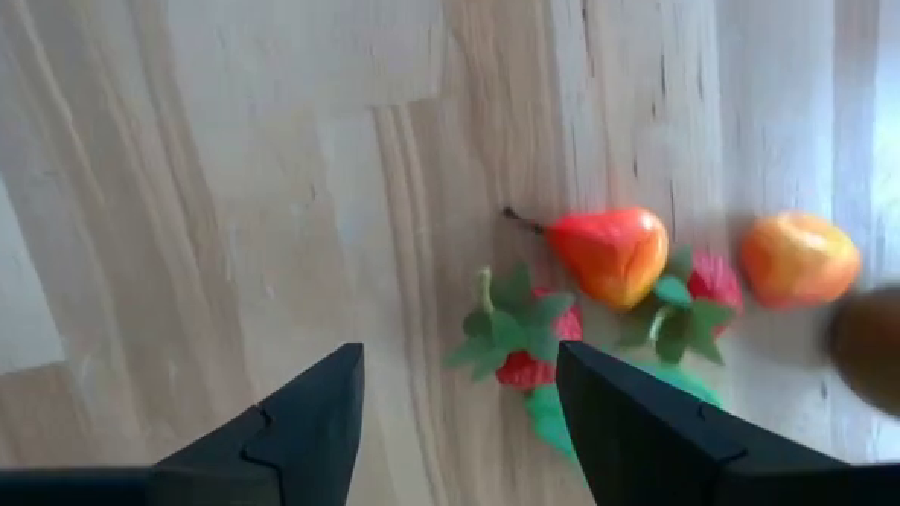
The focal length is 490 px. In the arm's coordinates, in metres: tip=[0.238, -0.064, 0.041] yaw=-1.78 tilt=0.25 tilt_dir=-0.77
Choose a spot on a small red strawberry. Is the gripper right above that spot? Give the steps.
Small red strawberry: at (523, 319)
Spot straight below the gripper: (431, 304)
Offset right in the image ~ 0.022 m
Offset up in the image ~ 0.001 m
Image right, in the arm's axes = (cos(yaw), sin(yaw)) = (cos(-1.78), sin(-1.78)) = (-0.208, -0.978)
Image up, in the arm's axes = (-sin(yaw), cos(yaw)) = (0.978, -0.208)
Move = offset right * image right + offset up * image up = 0.022 * (-0.208, -0.978) + 0.001 * (0.978, -0.208) = (-0.004, -0.022) m
Target = tip + move = (0.238, -0.064) + (-0.004, -0.022) = (0.234, -0.086) m
Length of the move = sqrt((-0.004)**2 + (-0.022)**2) = 0.022 m
Lined up (within 0.02 m)? 0.022 >= 0.02, so no
